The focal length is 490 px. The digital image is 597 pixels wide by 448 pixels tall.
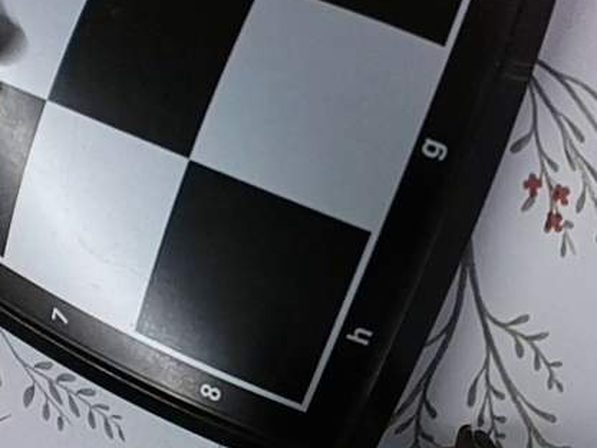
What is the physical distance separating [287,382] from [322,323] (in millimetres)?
12

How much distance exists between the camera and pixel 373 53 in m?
0.072

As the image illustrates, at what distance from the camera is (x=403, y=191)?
0.245 ft

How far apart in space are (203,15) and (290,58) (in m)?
0.017

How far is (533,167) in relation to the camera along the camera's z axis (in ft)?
0.285

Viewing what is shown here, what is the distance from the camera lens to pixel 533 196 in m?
0.087

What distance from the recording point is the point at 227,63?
0.075 meters

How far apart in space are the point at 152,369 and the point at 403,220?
5.1 cm

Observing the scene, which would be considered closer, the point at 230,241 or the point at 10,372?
the point at 230,241

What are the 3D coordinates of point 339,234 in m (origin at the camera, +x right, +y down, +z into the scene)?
(0.006, 0.002, 0.076)

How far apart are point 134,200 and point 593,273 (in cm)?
8.9

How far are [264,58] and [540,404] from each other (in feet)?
0.287

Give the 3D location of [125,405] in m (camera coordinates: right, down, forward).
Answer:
(-0.040, 0.041, 0.102)

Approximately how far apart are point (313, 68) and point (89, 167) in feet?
0.137

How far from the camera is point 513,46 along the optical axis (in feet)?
0.231

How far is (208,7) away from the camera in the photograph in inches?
2.92

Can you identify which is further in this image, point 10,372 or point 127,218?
point 10,372

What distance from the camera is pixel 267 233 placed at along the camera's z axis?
0.077m

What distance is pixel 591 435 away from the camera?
0.293 ft

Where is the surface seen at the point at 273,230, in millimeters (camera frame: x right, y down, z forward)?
(-4, 1, 77)
